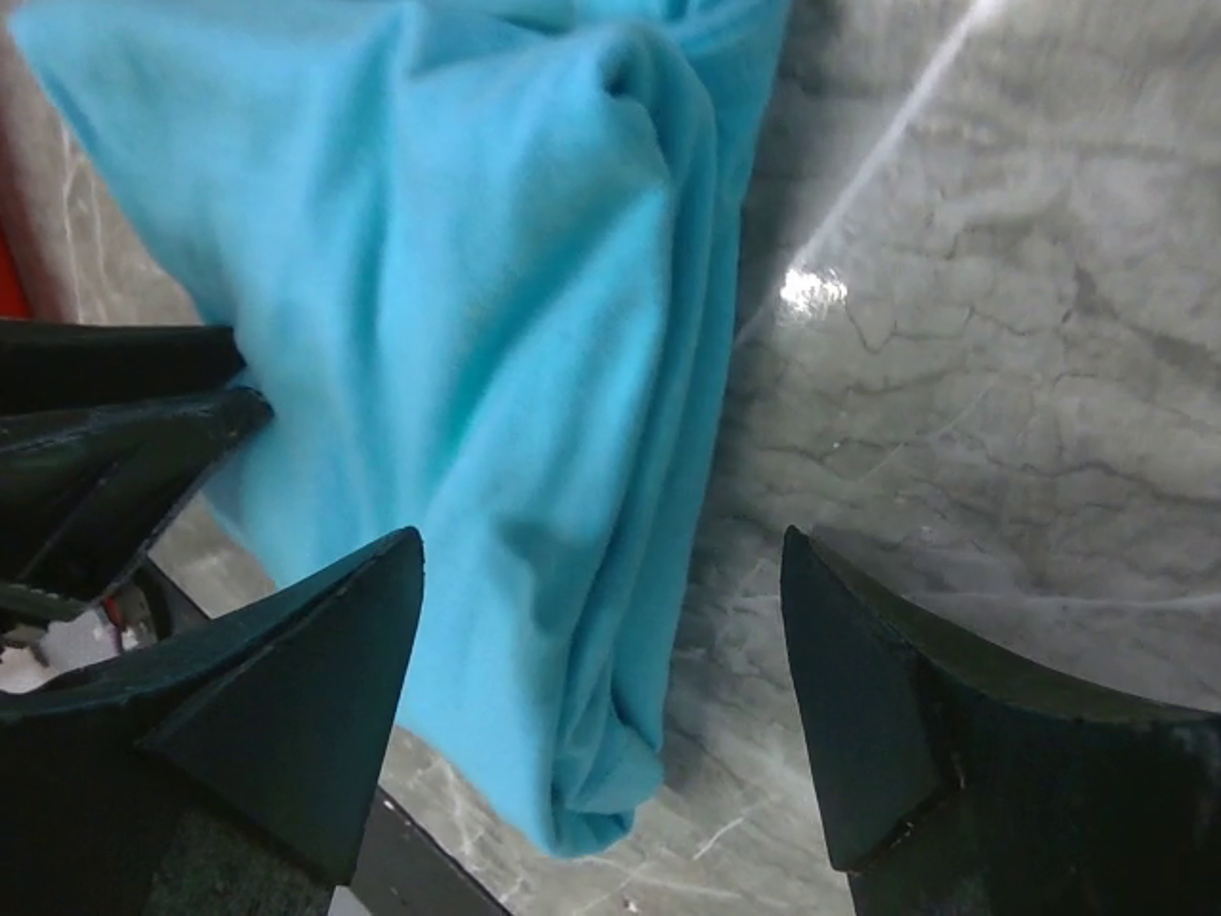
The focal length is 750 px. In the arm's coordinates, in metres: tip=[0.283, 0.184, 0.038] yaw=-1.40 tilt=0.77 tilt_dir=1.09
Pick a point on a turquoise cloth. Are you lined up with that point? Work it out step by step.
Turquoise cloth: pixel (455, 214)
Where the gripper would land, going straight down: (598, 547)
Gap right in the picture ≈ -0.022 m
Gap up in the picture ≈ 0.064 m
Picture right, in the arm's axes = (cos(yaw), sin(yaw)) = (cos(-1.40), sin(-1.40)) = (0.170, -0.985)
Picture up, in the arm's axes = (-sin(yaw), cos(yaw)) = (0.985, 0.170)
Move = gap right × picture right + gap up × picture up = -0.022 × (0.170, -0.985) + 0.064 × (0.985, 0.170) = (0.059, 0.033) m
Target = tip + move = (0.283, 0.184) + (0.059, 0.033) = (0.342, 0.217) m
Distance to move = √(0.059² + 0.033²) = 0.068 m
Lined up (within 0.02 m)? 0.068 ≥ 0.02, so no
